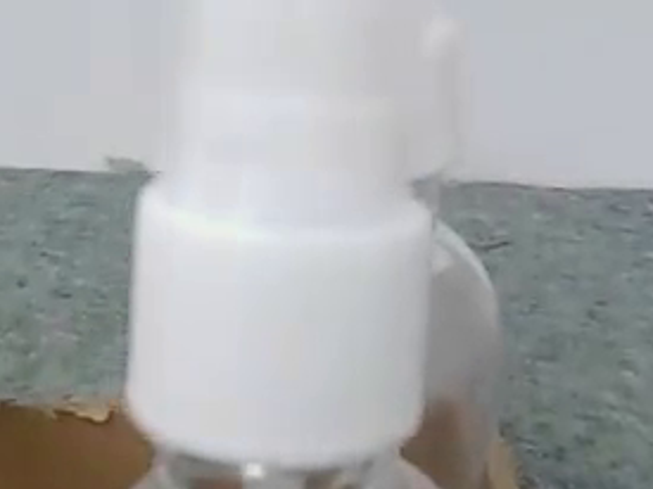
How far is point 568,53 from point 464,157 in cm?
4.6

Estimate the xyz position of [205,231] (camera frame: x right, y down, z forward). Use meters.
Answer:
(-0.011, -0.001, 0.094)

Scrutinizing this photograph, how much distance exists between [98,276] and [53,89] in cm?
5.9

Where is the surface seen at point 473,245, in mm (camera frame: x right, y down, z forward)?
(46, 0, 337)

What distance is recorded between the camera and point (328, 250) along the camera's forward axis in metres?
0.095

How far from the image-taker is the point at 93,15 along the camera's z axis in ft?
1.049

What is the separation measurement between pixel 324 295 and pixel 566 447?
19.0 centimetres

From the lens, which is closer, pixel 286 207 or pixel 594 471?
pixel 286 207

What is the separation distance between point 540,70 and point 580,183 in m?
0.043

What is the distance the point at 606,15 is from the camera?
1.095 ft

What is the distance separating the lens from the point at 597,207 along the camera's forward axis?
35.5 centimetres

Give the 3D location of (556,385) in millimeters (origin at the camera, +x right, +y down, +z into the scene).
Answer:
(63, 38, 288)

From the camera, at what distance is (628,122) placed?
1.151 ft

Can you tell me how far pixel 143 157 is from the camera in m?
0.341

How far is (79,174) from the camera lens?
34.8 centimetres

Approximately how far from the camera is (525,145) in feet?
1.153

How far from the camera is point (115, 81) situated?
0.329m

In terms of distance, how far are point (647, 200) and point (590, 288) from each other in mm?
52

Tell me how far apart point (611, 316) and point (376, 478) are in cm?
22.8
